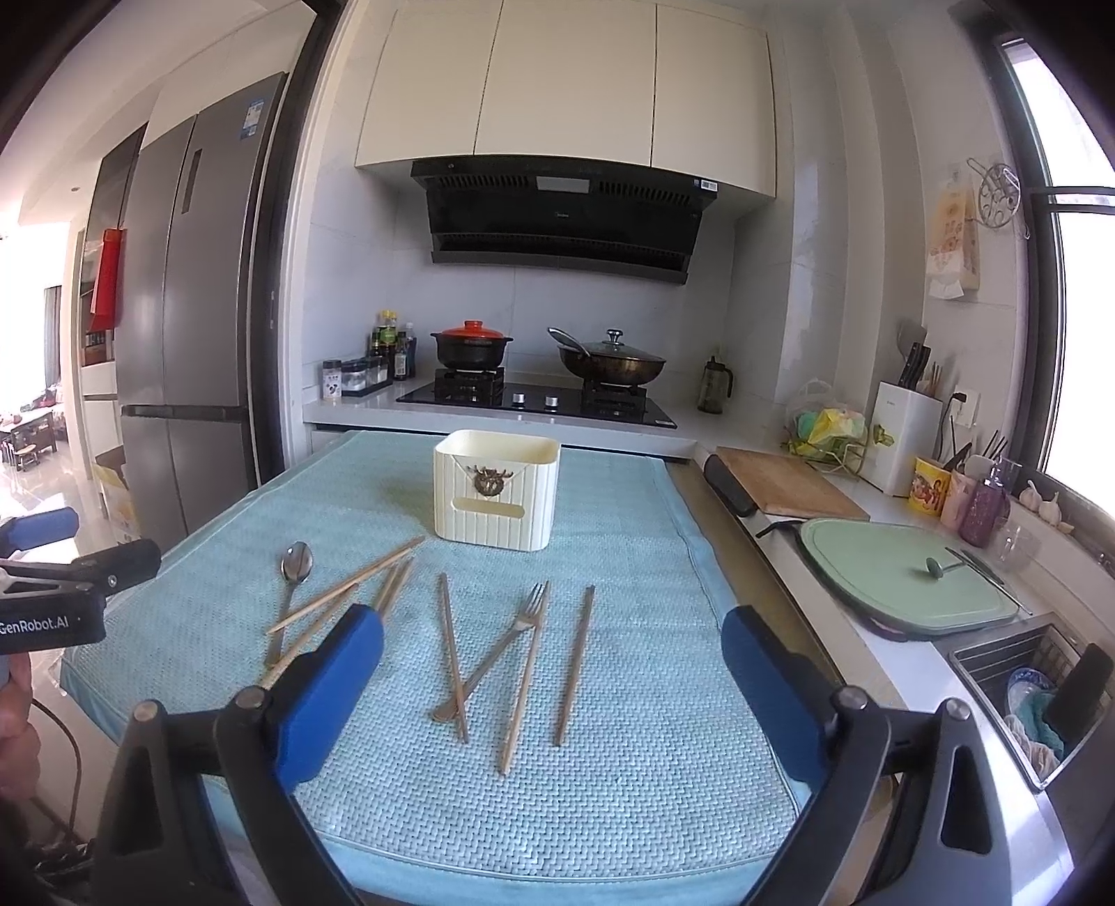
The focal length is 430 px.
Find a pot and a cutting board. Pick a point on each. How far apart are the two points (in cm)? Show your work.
Pot: at (474, 347), depth ~ 118.5 cm
Cutting board: at (784, 486), depth ~ 67.4 cm
Offset in the image plane ~ 74.6 cm
Depth offset = 118.5 - 67.4 = 51.1 cm
Distance = sqrt(offset in the image plane**2 + depth offset**2) = sqrt(74.6**2 + 51.1**2) = 90.4 cm
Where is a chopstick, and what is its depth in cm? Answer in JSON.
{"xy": [590, 592], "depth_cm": 49.9}
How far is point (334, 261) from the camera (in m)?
1.02
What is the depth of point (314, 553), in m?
0.50
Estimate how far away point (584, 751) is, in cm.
28.9
